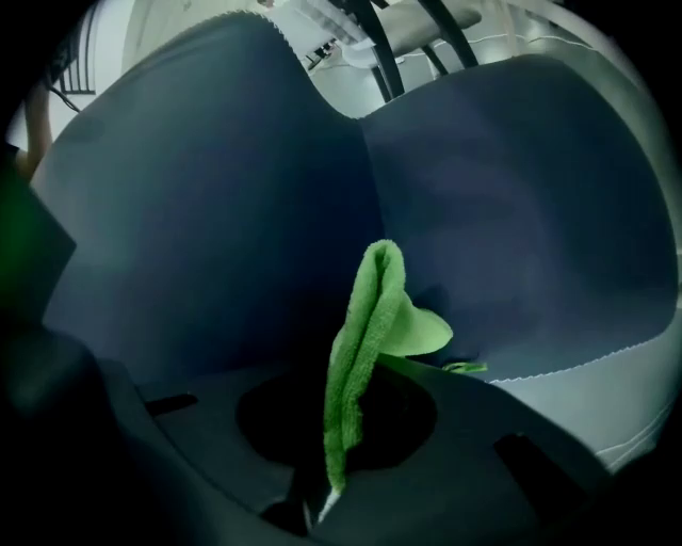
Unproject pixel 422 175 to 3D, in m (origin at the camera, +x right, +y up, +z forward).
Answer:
(0.092, 0.106, 0.152)

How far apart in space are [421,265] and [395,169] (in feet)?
0.386

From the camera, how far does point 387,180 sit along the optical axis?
0.174 meters

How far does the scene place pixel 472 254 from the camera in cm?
12.8

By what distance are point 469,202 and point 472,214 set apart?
0.54 inches

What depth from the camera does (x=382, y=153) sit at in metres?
0.177

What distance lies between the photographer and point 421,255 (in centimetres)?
15.5

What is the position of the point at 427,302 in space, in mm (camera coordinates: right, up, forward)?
(90, -33, 150)

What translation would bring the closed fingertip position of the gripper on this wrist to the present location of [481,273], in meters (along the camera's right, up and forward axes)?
(0.141, 0.050, 0.017)

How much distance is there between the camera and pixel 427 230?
15.1 cm

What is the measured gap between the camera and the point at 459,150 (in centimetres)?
12.8

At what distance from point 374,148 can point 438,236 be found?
0.472 feet

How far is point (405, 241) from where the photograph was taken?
0.536ft

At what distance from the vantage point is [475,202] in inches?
4.87

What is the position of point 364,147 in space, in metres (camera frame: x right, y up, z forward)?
(0.035, 0.171, 0.191)

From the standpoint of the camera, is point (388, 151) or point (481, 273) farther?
point (388, 151)

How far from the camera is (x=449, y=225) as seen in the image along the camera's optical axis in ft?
0.458

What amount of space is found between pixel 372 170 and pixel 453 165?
0.098 metres

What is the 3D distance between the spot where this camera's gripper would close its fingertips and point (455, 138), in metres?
0.248

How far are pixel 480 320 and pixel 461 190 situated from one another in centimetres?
13.1

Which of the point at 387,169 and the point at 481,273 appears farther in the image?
the point at 387,169

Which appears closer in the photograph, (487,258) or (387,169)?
(487,258)

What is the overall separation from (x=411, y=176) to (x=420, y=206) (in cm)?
3.8
